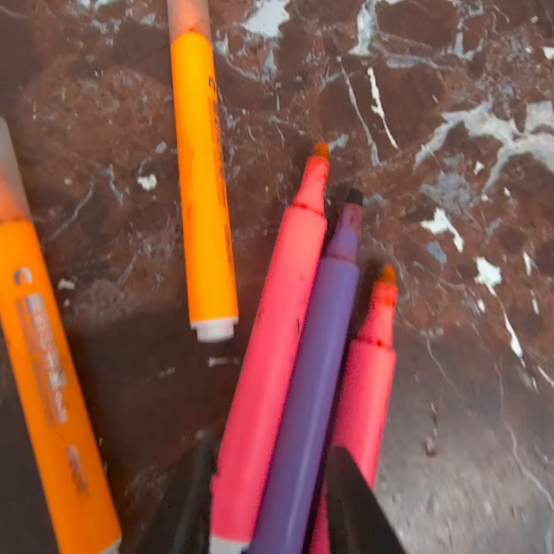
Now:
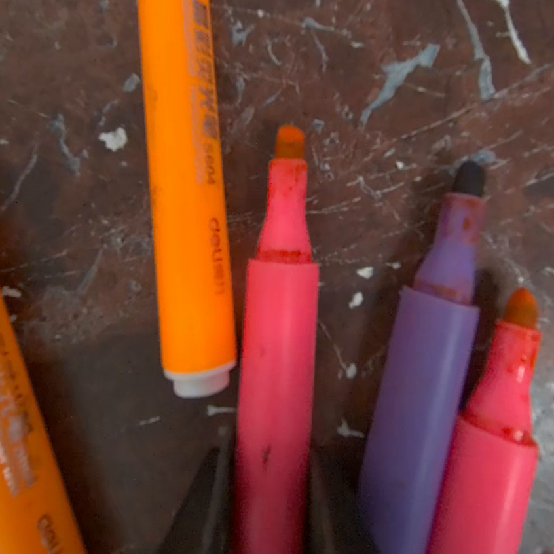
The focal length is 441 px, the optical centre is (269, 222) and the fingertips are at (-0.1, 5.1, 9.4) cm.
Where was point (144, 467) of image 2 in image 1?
[162, 407]
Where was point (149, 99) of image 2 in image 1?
[187, 154]
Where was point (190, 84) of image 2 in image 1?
[213, 147]
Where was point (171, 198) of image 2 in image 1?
[202, 212]
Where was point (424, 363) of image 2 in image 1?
[328, 301]
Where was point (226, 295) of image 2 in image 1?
[232, 273]
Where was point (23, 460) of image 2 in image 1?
[59, 404]
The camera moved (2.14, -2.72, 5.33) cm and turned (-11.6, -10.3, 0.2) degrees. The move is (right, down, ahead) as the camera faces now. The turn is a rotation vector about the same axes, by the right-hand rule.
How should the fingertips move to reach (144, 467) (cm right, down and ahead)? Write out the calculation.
Same point in image 1: (162, 407)
Lens distortion: small
Without the rotation = (162, 407) rotated by (11.6, 10.3, -0.2) degrees = (248, 306)
Disparity in y = 306 - 467 = -161 px
Pixels from centre = 306 - 222 = 84 px
Depth = (focal length * move down - pixels from centre * move ahead) / disparity = (441 * (-2.72) - 84 * 5.33) / (-161) = (-1199.52 - 447.72) / (-161) = -1647.24 / (-161) = 10.2 cm
Right of the camera: about -2.9 cm
Down from the camera: about 5.3 cm
From the fingertips = (right, down, depth) - fingertips = (-2.9, 5.3, 10.2) - (-0.1, 5.1, 9.4) = (-2.8, 0.2, 0.8) cm
Between the fingers? maybe
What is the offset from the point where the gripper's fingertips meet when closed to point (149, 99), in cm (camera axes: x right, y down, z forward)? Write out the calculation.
Same point in image 1: (187, 154)
Lens distortion: small
Without the rotation = (187, 154) rotated by (11.6, 10.3, -0.2) degrees = (265, 60)
Disparity in x = 265 - 149 = 116 px
Pixels from centre = 265 - 269 = -4 px
Depth = (focal length * move right - pixels from centre * move ahead) / disparity = (441 * 2.14 - (-4) * 5.33) / 116 = (943.74 - (-21.32)) / 116 = 965.06 / 116 = 8.3 cm
Right of the camera = (x - centre x) * depth / focal length = (149 - 269) * 8.3 / 441 = -2.3 cm
Down from the camera = (y - centre y) * depth / focal length = (99 - 222) * 8.3 / 441 = -2.3 cm
From the fingertips = (right, down, depth) - fingertips = (-2.3, -2.3, 8.3) - (-0.1, 5.1, 9.4) = (-2.2, -7.4, -1.1) cm
Between the fingers? no
